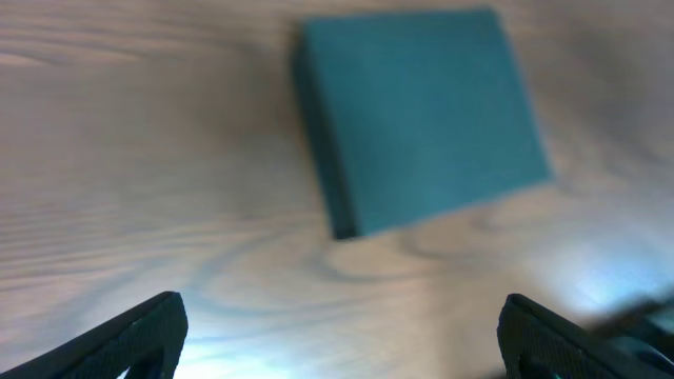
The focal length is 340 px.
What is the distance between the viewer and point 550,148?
1.415 feet

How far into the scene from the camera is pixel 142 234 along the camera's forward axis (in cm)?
28.5

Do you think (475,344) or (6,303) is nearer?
(6,303)

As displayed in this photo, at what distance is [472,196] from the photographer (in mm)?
287

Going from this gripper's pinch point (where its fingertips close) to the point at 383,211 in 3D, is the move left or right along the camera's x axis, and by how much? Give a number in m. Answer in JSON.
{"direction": "right", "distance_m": 0.035}

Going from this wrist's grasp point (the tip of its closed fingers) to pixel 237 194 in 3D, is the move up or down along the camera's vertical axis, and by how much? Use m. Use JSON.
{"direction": "up", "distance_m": 0.030}

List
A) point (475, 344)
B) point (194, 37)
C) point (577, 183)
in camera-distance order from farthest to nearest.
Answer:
point (577, 183) > point (475, 344) > point (194, 37)

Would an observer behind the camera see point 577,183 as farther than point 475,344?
Yes

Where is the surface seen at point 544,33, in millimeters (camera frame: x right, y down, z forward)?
(283, -216, 466)

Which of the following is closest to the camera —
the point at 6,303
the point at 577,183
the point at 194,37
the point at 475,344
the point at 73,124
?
the point at 6,303

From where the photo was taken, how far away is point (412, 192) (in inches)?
10.67

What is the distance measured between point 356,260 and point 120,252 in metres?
0.20

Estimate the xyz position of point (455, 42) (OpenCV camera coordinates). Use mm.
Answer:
(105, -134, 310)

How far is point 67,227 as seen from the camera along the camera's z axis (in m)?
0.27

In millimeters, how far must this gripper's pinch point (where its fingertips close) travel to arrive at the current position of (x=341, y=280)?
237

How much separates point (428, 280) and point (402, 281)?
0.03m

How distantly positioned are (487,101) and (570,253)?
0.24 metres

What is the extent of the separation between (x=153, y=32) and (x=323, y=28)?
0.17 metres

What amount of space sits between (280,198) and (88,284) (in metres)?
0.17

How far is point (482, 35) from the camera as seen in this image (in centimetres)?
32.1

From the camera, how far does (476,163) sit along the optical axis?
29.4cm

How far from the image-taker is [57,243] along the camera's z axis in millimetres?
266

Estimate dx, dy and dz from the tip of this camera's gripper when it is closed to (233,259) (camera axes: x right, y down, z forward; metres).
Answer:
(-0.093, 0.028, 0.207)

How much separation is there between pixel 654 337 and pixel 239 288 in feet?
1.48

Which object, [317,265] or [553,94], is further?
[553,94]

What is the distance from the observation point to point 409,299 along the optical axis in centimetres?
34.3

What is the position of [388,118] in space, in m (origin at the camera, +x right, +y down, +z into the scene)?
(0.039, -0.058, 0.276)
